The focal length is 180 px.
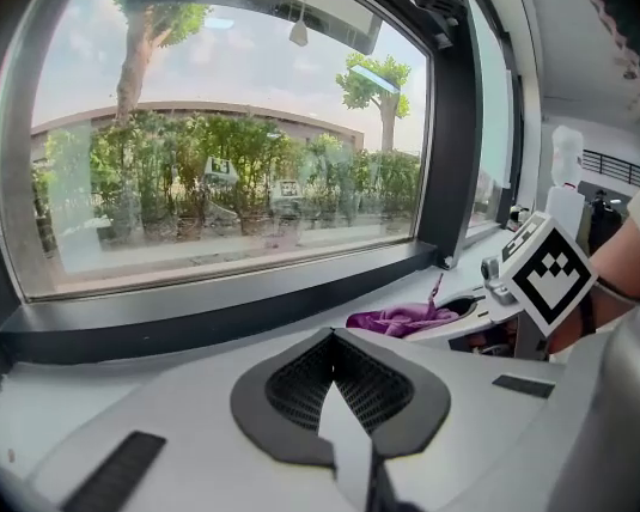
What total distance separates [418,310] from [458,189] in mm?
363

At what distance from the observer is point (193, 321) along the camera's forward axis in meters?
0.175

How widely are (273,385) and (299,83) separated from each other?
0.354 m

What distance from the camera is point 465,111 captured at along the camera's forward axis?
0.919 feet

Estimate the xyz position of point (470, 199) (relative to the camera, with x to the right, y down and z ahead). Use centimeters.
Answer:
(37.9, -13.8, 35.7)

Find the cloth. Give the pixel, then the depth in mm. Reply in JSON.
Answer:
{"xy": [398, 321], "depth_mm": 186}

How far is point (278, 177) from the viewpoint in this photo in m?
0.259

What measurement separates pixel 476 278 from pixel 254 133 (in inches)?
23.09

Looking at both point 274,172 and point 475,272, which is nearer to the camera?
point 274,172

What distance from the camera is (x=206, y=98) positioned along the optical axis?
166 mm

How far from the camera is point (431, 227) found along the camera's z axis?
17.34 inches

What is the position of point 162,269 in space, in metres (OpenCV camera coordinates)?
(-0.225, 0.024, 0.215)

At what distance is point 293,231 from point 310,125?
180 millimetres

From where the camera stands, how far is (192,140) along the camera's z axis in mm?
181

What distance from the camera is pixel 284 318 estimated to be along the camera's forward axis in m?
0.238

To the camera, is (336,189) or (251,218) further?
(336,189)

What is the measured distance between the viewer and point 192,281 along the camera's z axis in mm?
226

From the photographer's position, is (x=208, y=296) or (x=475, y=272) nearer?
(x=208, y=296)
